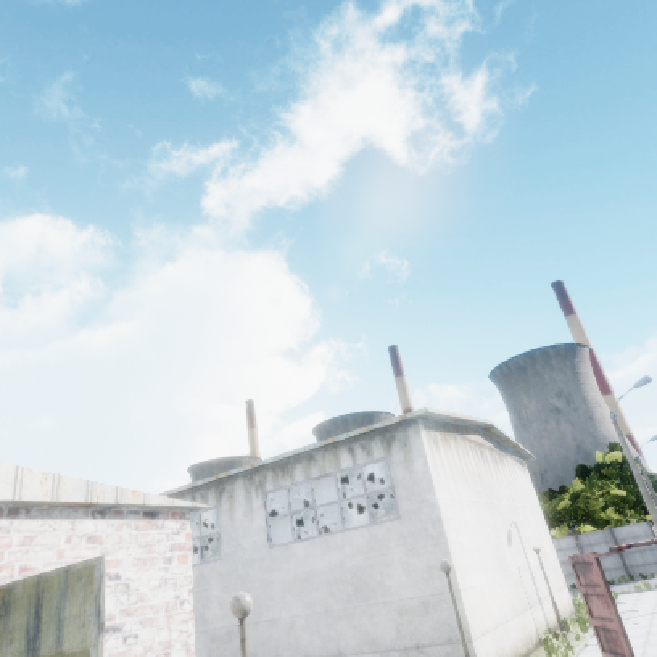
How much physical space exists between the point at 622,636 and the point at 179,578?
7914 mm

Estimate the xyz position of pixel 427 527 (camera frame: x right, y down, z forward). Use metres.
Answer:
(3.19, 6.48, 16.81)

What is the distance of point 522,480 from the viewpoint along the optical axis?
2861 cm

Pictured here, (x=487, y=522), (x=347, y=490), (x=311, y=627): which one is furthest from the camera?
(x=347, y=490)

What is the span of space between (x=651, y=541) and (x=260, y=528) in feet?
46.7

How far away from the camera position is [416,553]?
16763mm

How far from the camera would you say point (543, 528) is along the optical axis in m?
28.5

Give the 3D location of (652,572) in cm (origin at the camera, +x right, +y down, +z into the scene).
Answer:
(2451, 1859, 3971)

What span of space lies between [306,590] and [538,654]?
8.69 metres

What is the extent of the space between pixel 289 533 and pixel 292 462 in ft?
66.5

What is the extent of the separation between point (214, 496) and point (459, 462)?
10.2m

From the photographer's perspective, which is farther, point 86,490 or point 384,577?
point 384,577

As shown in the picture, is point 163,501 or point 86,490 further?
point 163,501

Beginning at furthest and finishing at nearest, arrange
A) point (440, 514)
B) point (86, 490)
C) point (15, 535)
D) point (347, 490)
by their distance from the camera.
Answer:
point (347, 490)
point (440, 514)
point (86, 490)
point (15, 535)

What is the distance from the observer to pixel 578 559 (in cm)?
1063

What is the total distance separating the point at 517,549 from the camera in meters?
22.7

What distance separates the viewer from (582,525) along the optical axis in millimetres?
46317

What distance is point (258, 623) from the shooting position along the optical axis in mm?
19000

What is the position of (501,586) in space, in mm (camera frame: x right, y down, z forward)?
(6305, 9493, 19096)

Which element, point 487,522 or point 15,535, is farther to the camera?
point 487,522

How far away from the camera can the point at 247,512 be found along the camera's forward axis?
816 inches

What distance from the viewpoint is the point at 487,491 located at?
22.0m

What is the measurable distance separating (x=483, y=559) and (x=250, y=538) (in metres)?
8.73
